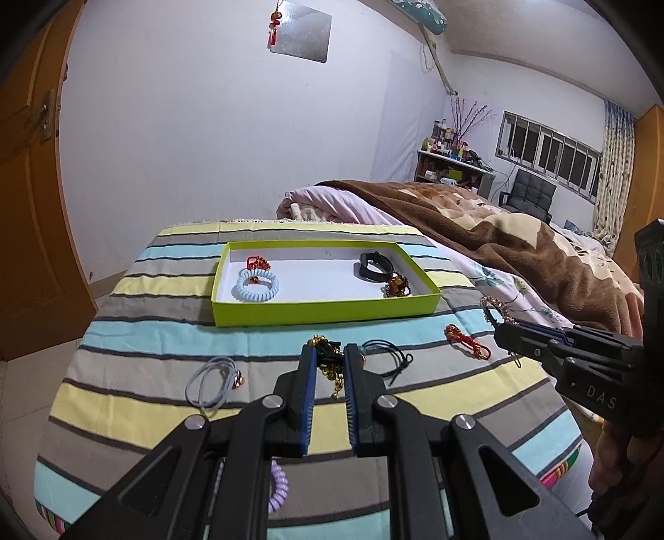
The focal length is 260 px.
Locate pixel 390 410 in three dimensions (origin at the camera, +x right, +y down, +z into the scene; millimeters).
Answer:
(20, 40, 73)

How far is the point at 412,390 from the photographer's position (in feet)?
0.734

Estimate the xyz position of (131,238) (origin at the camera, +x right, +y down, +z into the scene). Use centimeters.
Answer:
(-99.3, -23.7, 99.4)

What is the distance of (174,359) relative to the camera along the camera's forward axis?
214mm

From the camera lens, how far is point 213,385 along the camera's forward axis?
0.201m

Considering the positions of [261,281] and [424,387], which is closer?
[424,387]

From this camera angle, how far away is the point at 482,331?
300 millimetres

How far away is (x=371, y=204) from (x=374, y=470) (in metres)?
0.732

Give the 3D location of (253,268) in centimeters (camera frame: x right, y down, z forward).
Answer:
(-10.3, -2.4, 34.4)

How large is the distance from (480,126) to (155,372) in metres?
3.002

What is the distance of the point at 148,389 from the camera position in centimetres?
17.9

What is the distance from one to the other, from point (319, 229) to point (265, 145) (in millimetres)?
1044

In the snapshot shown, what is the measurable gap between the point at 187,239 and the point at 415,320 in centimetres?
41.6

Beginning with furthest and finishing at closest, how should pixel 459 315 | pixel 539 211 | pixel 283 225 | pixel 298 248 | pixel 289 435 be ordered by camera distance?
1. pixel 539 211
2. pixel 283 225
3. pixel 298 248
4. pixel 459 315
5. pixel 289 435

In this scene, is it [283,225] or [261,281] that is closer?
[261,281]

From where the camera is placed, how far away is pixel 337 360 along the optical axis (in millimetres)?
128

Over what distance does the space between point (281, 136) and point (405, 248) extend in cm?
118.9

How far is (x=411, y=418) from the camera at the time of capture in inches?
2.75

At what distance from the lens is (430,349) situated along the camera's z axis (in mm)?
272

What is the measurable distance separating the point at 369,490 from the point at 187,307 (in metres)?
0.273

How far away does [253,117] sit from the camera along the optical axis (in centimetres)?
110.3

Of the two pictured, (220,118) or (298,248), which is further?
(220,118)

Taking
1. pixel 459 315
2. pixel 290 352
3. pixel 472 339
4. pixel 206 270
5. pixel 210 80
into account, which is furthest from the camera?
pixel 210 80
